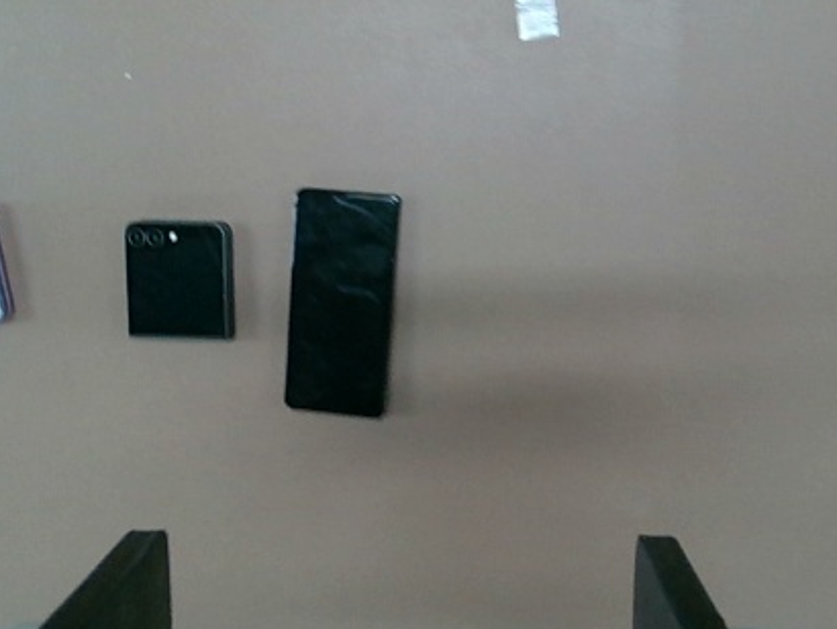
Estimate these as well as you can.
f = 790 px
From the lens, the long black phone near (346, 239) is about 540 mm away.
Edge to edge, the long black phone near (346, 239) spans 71 mm.
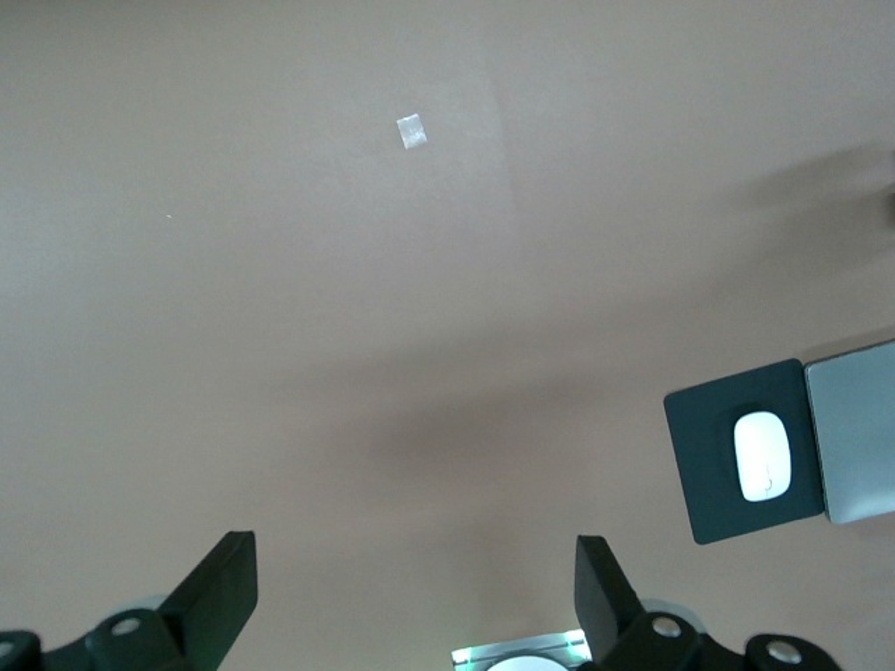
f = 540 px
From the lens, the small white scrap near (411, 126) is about 567 mm away.
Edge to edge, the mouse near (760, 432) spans 61 mm.
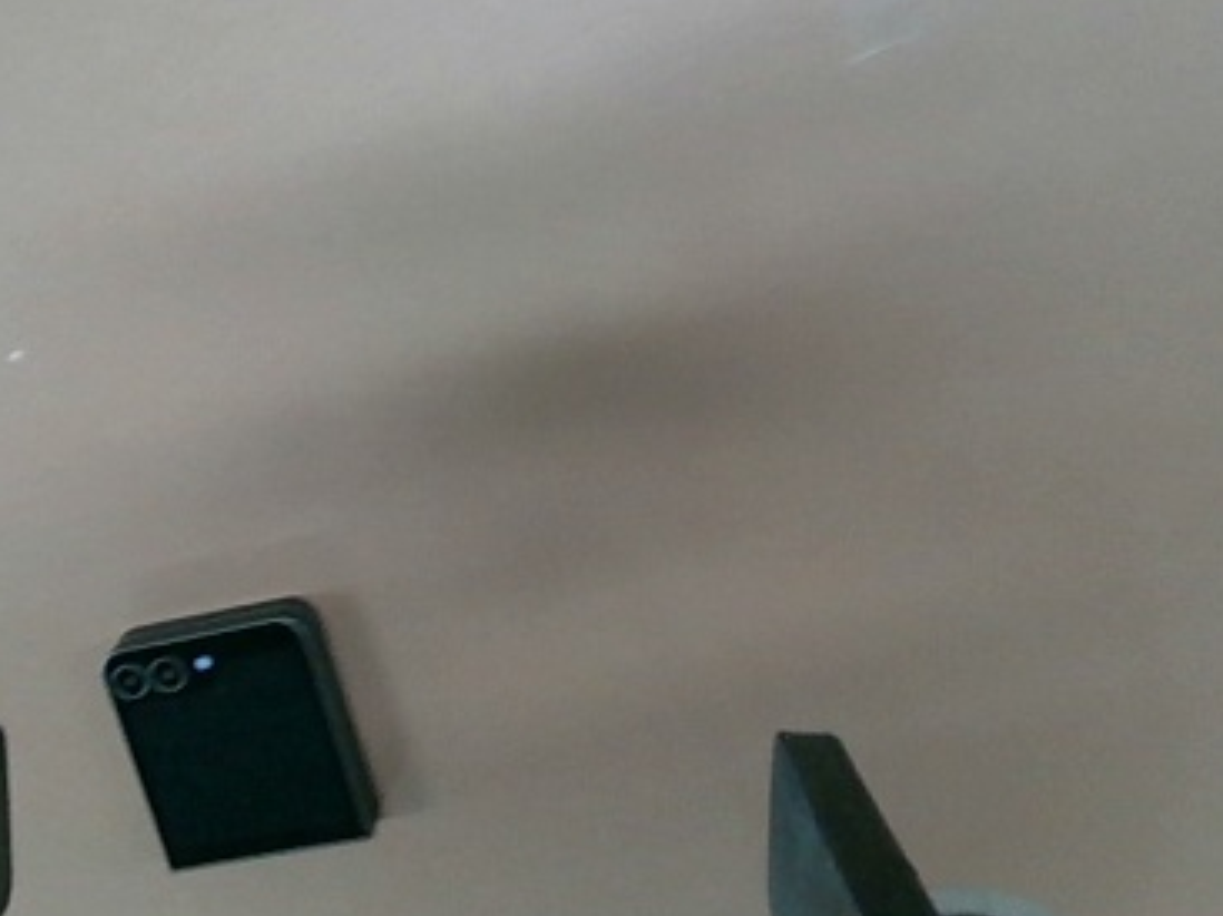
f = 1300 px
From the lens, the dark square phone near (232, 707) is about 414 mm away.
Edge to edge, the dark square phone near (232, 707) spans 72 mm.
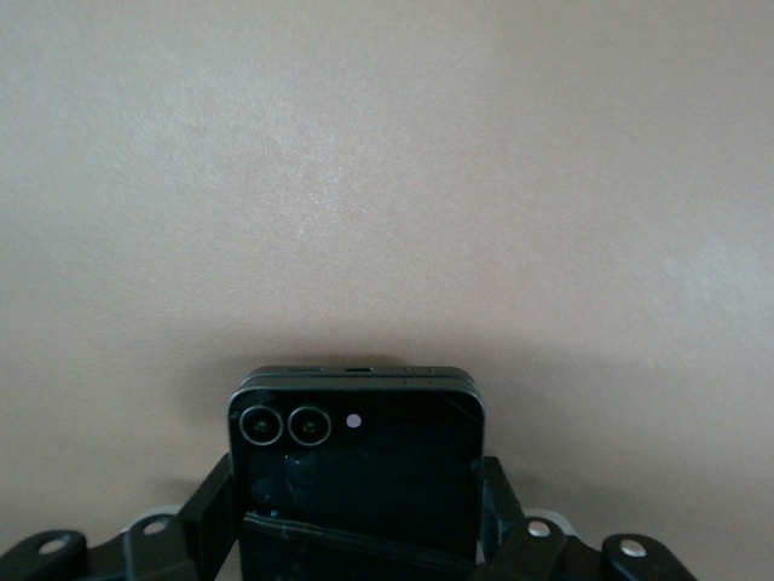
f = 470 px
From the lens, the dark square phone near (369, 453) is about 131 mm away.
